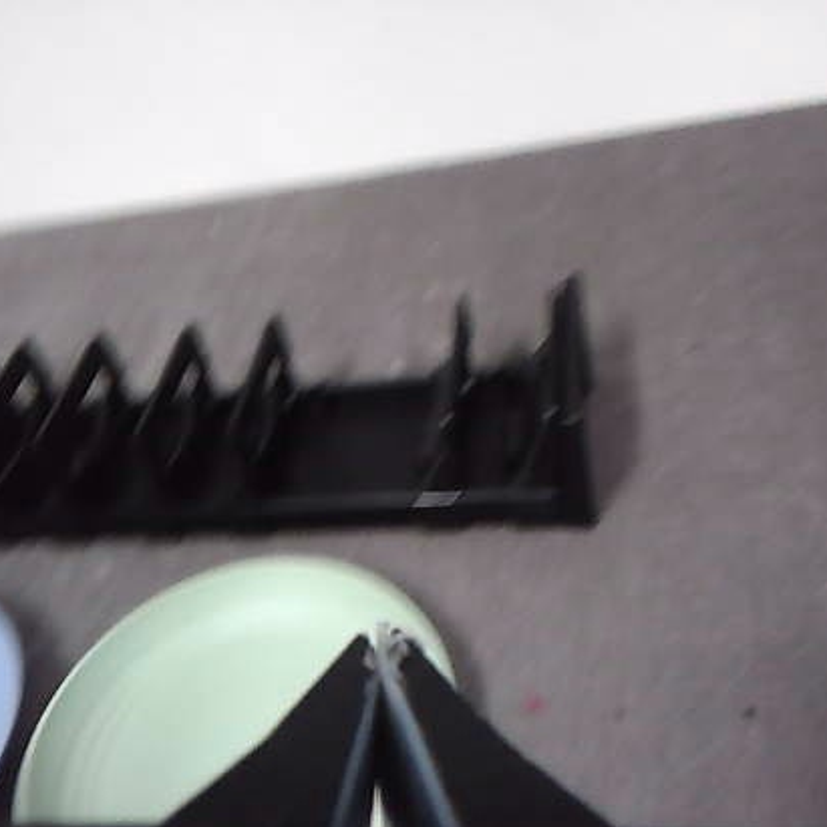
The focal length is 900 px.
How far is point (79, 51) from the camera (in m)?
0.740
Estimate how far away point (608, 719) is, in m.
0.392
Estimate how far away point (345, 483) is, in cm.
51.9
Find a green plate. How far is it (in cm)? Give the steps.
Location: (194, 679)
Edge pixels: (18, 775), (398, 591)
Size in pixels = sqrt((398 - 18)^2 + (775 - 591)^2) = 422 px
True size: about 19.9 cm
Depth = focal length * true size / size in pixels = 900 * 19.9 / 422 = 42.4 cm
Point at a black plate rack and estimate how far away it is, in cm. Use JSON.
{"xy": [457, 443], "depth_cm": 50.3}
